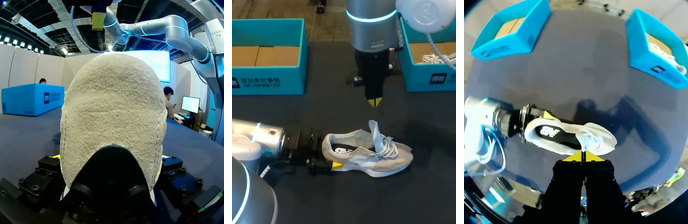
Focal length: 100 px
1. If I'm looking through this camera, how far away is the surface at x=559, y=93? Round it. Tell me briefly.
Depth: 0.33 meters.
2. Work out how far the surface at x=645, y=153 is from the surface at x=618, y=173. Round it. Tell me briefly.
Close to 0.16 meters.
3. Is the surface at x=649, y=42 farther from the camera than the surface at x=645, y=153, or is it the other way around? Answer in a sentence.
The surface at x=645, y=153 is the more distant one.
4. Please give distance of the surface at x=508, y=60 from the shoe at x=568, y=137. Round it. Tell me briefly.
Around 0.43 meters, point to point.
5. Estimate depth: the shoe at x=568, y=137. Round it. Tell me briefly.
About 0.31 meters.
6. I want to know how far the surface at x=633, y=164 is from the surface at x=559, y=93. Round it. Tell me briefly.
0.44 meters or so.
